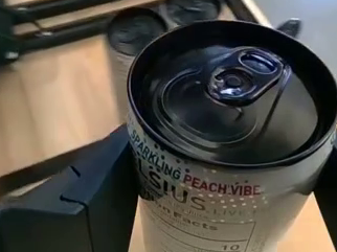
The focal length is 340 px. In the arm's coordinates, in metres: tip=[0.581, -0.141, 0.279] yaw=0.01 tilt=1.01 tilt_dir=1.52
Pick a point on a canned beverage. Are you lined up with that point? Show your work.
Canned beverage: pixel (225, 141)
Spot straight below the gripper: (233, 136)
Offset right in the picture ≈ -0.008 m
Offset up in the picture ≈ -0.018 m
Picture right, in the arm's axes = (cos(yaw), sin(yaw)) = (cos(0.01), sin(0.01)) = (1.000, 0.010)
Picture up, in the arm's axes = (-sin(yaw), cos(yaw)) = (-0.010, 1.000)
Move = offset right * picture right + offset up * picture up = -0.008 * (1.000, 0.010) + (-0.018) * (-0.010, 1.000) = (-0.008, -0.018) m
Target = tip + move = (0.581, -0.141) + (-0.008, -0.018) = (0.573, -0.159) m
Length of the move = sqrt((-0.008)^2 + (-0.018)^2) = 0.01970 m
Lined up (within 0.02 m)? 0.01970 < 0.02, so yes
